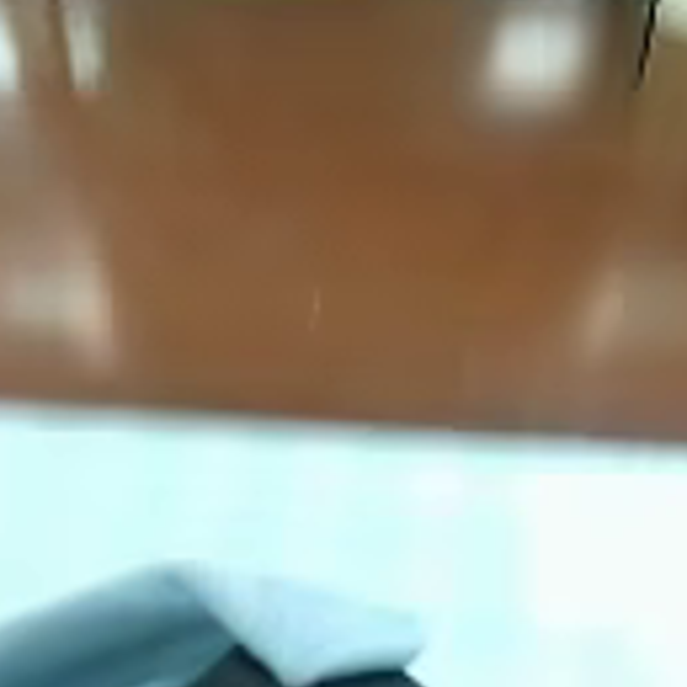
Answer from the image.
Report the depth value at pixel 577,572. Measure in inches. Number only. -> 30.9
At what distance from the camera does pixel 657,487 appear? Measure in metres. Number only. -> 0.834
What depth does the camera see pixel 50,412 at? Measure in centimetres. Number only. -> 87.2
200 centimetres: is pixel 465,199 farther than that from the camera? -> No
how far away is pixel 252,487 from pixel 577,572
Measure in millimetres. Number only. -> 222
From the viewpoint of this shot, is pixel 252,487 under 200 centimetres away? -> Yes
